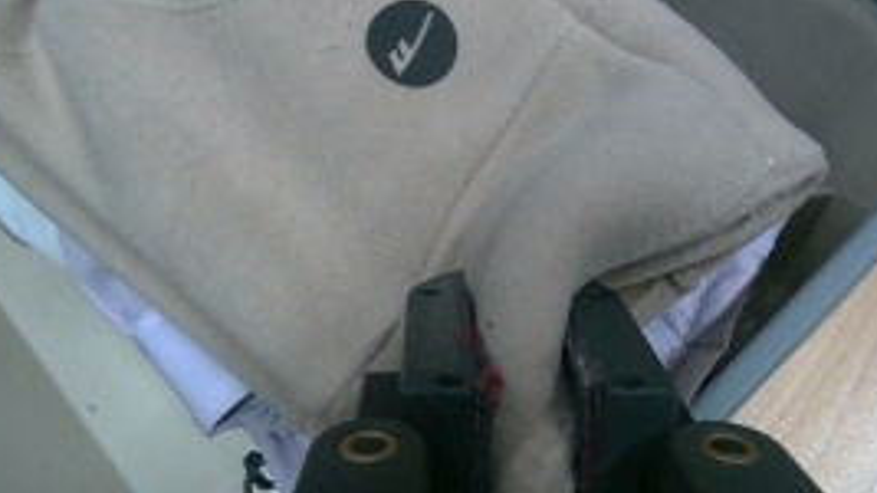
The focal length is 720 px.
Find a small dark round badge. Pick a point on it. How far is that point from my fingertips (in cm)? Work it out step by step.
Where the fingertips would meet: at (501, 360), depth: about 11.4 cm
Small dark round badge: at (412, 50), depth: about 13.3 cm
Ahead = object depth - fingertip depth = 13.3 - 11.4 = 1.9 cm
Right of the fingertips: about -1.5 cm
Down from the fingertips: about -5.6 cm
Total distance = sqrt(ahead^2 + right^2 + down^2) = sqrt(1.9^2 + (-1.5)^2 + (-5.6)^2) = 6.1 cm
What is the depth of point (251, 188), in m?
0.13
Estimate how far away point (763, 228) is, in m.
0.10
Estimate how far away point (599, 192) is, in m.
0.10
